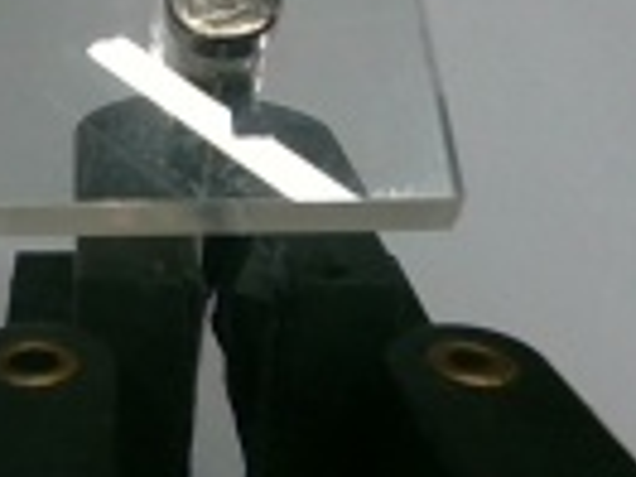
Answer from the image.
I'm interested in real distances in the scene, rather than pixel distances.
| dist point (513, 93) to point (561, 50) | 1.4 cm |
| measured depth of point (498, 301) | 15.0 cm |
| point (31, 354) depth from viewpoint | 7.0 cm |
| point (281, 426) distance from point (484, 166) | 9.0 cm |
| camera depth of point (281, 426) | 7.9 cm |
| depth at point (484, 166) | 16.1 cm |
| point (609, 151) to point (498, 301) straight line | 3.5 cm |
